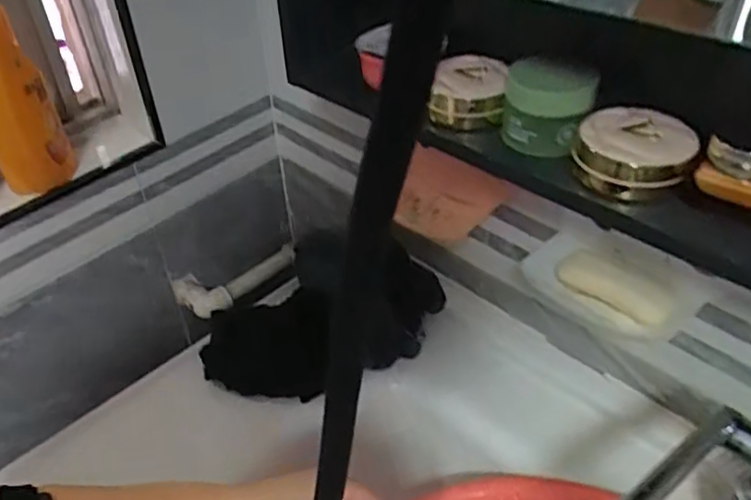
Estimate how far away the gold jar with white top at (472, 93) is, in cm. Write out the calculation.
Edge pixels: (431, 93), (504, 93)
Real span ≈ 6.1 cm
Span in pixels = 504 − 431 = 73 px
Focal length ≈ 650 px
Depth = focal length × real span ÷ span in pixels = 650 × 6.1 ÷ 73 = 54.3 cm
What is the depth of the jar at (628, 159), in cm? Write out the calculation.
Edge pixels: (571, 154), (699, 154)
Real span ≈ 9.0 cm
Span in pixels = 699 − 571 = 128 px
Depth = focal length × real span ÷ span in pixels = 650 × 9.0 ÷ 128 = 45.7 cm
